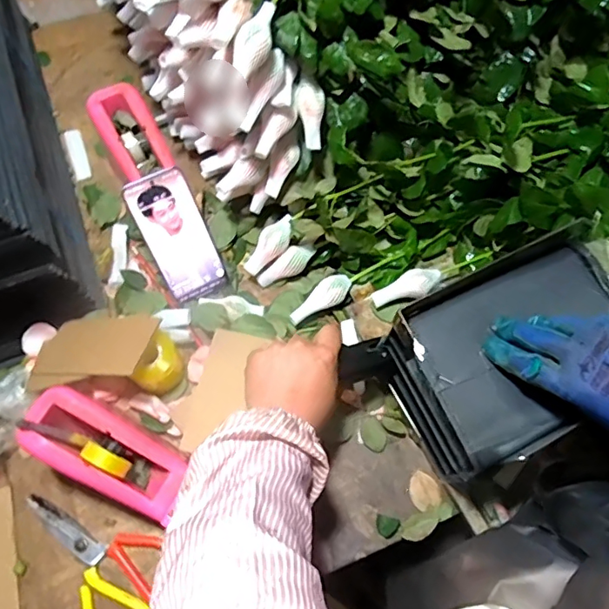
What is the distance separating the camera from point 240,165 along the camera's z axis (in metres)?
0.602

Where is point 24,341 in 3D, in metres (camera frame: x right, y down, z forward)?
(-0.326, 0.043, 0.600)

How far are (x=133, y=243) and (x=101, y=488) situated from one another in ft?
1.033

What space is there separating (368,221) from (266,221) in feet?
0.463

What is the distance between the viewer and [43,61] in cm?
83.0

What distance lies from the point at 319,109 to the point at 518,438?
39.4 cm

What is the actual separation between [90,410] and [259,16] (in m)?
0.411

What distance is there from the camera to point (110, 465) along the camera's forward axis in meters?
0.485

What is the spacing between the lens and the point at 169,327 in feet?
2.030

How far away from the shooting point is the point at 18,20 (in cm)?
77.2

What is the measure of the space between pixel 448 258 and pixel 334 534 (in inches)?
13.99

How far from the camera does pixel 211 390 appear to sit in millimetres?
577

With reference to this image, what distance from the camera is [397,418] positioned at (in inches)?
23.05

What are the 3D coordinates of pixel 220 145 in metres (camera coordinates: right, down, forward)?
(-0.107, -0.202, 0.652)

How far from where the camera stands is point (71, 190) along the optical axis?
2.286 feet

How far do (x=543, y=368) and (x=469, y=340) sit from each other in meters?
0.077

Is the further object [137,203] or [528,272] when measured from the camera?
[137,203]

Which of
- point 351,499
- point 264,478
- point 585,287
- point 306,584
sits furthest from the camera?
point 351,499

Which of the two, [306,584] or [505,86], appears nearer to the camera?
[306,584]

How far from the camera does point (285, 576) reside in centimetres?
30.2

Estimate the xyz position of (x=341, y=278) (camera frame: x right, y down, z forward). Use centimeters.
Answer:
(4.5, -3.1, 62.0)

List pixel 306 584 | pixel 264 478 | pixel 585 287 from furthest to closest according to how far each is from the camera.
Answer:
1. pixel 585 287
2. pixel 264 478
3. pixel 306 584

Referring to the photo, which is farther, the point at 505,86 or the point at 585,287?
the point at 505,86
